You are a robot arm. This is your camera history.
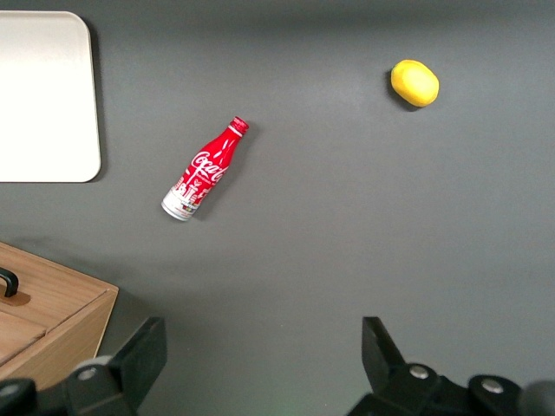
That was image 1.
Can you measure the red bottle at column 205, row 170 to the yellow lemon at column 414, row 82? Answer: Around 36.0 centimetres.
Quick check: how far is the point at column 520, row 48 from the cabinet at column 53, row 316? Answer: Around 83.9 centimetres.
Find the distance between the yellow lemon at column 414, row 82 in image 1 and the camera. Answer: Around 52.4 centimetres.
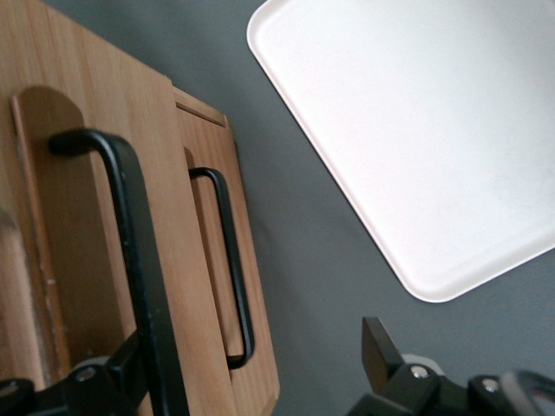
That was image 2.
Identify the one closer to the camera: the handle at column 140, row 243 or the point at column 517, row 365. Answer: The handle at column 140, row 243.
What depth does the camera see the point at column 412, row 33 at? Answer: Around 34.4 centimetres.
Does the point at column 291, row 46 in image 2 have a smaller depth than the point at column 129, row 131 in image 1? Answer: Yes.
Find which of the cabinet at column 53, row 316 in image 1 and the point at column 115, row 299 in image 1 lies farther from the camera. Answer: The point at column 115, row 299 in image 1.
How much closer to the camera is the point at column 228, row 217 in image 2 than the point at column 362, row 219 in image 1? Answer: 31.8 centimetres.
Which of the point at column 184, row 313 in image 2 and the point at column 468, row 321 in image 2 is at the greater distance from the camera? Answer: The point at column 468, row 321 in image 2.
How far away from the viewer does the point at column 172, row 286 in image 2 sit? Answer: Around 20.9 centimetres.
